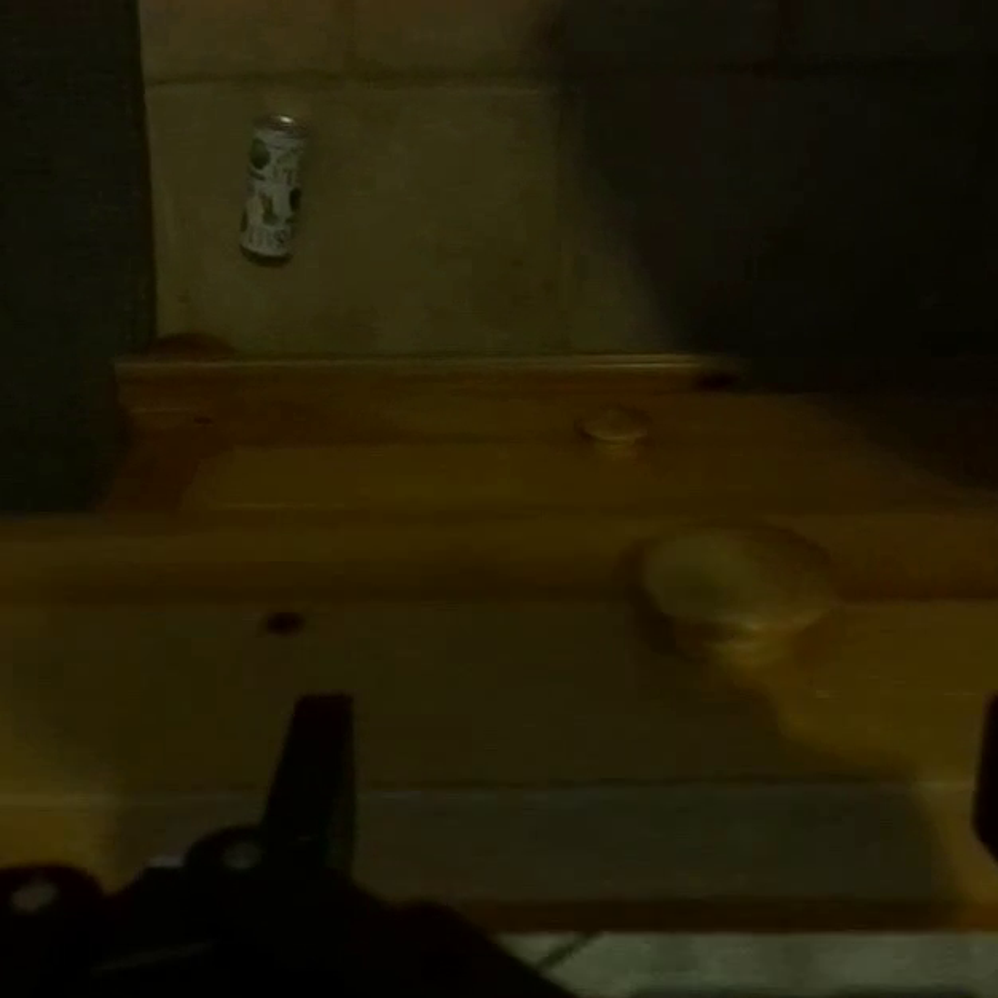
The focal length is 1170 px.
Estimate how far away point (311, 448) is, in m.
0.75
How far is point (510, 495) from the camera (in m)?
0.69
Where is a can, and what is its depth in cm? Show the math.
Location: (279, 133)
Edge pixels: (263, 262), (282, 115)
Span in pixels = √((282 − 263)² + (262 − 115)²) = 148 px
Actual span ≈ 10.9 cm
Depth = focal length × actual span / span in pixels = 1170 × 10.9 / 148 = 86.2 cm
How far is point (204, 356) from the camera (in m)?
0.90
